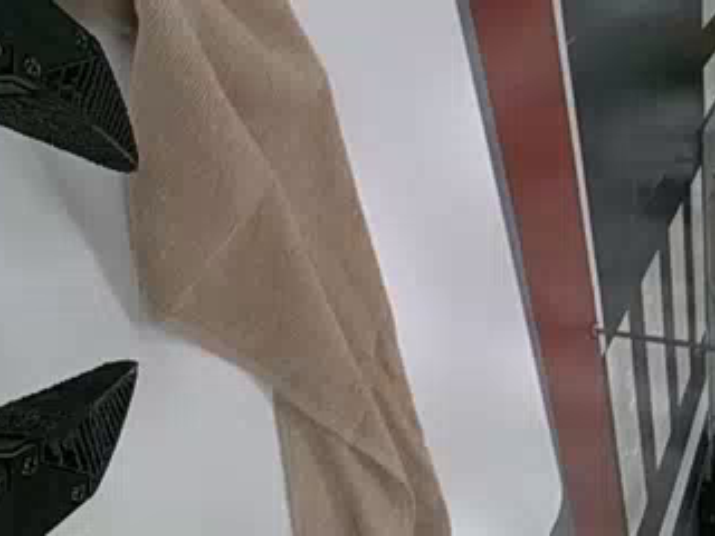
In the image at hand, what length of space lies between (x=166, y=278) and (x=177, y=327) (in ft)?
0.112

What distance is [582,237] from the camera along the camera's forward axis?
312.0 cm

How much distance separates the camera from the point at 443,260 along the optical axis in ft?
1.616

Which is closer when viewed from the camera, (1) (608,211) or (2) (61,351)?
(2) (61,351)

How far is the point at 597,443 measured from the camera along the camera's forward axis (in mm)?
3613

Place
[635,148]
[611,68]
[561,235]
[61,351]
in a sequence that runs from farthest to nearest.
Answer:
[635,148]
[611,68]
[561,235]
[61,351]

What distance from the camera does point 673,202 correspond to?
15.928 feet

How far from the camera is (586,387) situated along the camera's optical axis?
10.972 feet

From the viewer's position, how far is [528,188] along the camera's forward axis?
2503 mm

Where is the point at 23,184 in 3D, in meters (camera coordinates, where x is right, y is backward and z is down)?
(-0.166, -0.226, -0.042)

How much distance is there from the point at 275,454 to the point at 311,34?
0.310m

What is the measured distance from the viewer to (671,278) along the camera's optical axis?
16.068 feet

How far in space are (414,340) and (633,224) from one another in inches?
158.88

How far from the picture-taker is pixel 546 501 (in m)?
0.729

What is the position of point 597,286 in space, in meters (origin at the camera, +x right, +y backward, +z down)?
(1.607, -3.390, 0.128)

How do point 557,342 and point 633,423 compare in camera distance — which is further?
point 633,423

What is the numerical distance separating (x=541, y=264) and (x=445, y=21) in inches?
94.63

